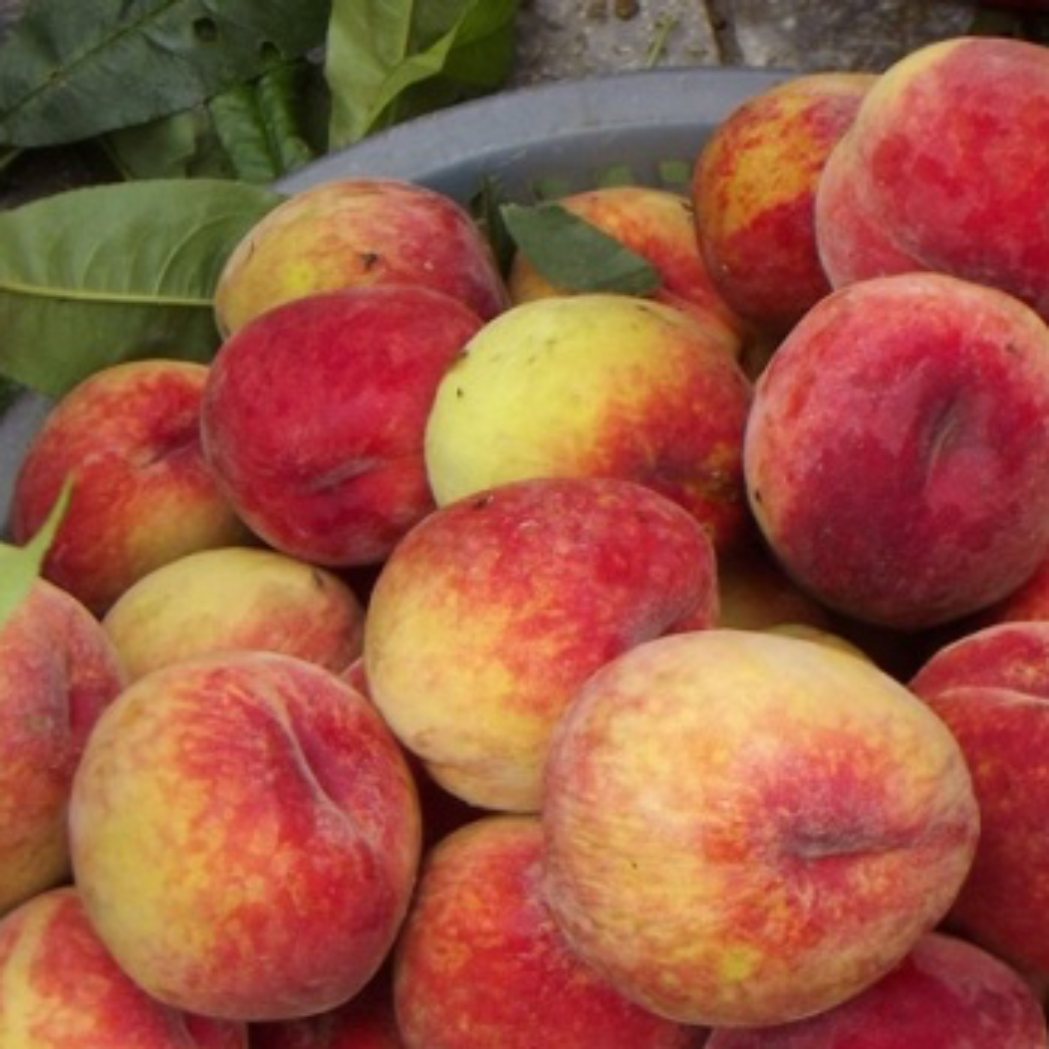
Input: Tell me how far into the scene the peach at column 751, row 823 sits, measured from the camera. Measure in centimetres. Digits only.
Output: 57.6
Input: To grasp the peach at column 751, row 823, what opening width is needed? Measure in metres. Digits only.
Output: 0.075
